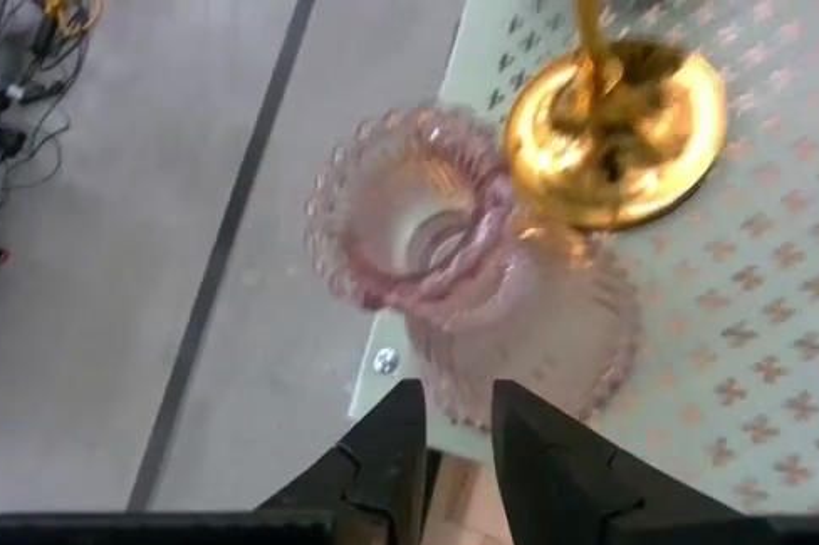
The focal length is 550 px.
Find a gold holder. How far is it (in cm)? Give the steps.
Pixel: (615, 126)
Edges: (566, 219), (664, 42)
Size in pixels = √((664 - 566)² + (219 - 42)²) = 202 px
True size ≈ 6.3 cm
Distance = focal length · true size / size in pixels = 550 · 6.3 / 202 = 17.2 cm
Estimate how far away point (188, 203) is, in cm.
176.7
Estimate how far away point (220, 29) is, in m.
1.912
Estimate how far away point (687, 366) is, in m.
0.146
